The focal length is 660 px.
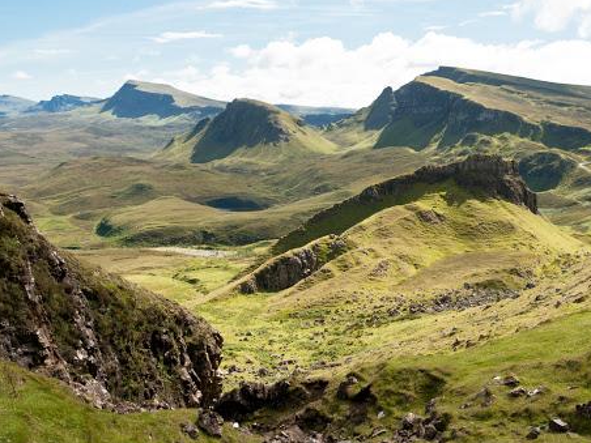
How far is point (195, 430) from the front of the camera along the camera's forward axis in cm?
5337

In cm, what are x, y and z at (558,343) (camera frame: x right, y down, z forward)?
(2887, 1332, 7163)

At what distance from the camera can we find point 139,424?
50.3 metres

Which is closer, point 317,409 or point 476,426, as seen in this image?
point 476,426

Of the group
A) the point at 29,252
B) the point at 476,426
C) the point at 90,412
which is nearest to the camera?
the point at 90,412

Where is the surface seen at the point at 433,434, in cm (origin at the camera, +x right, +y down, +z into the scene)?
(1231, 1899, 5860)

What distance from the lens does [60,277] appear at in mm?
71064

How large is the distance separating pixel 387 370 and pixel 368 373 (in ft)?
7.80

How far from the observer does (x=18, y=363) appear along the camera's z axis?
57939mm

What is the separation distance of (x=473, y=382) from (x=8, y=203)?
56.5m

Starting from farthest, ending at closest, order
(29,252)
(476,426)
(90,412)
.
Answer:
(29,252)
(476,426)
(90,412)

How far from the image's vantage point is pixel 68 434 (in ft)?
146

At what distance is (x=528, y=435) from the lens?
54374 mm

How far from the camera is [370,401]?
69.4m

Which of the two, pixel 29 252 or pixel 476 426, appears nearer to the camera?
pixel 476 426

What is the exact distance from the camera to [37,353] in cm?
5998

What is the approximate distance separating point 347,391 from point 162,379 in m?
20.3

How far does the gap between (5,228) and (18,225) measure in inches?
116

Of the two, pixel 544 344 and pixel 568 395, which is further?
pixel 544 344

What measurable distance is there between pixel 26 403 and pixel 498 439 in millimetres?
36843

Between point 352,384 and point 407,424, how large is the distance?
1143 cm

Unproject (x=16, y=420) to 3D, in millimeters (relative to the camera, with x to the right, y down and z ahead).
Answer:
(-18205, 12966, 43499)

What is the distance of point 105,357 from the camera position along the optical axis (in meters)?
68.1
